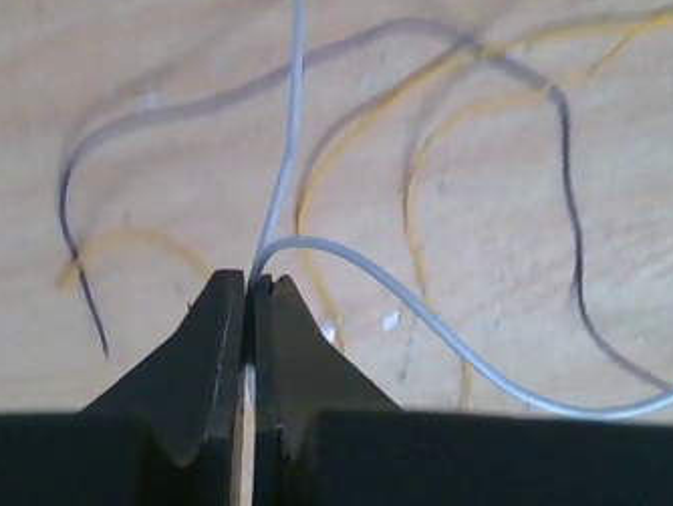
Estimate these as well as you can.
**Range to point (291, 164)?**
Roughly 11.1 in.

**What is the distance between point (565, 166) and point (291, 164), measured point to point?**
About 4.0 in apart.

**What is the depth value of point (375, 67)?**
Depth: 10.9 in.

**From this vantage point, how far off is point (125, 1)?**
Roughly 10.0 in from the viewpoint.

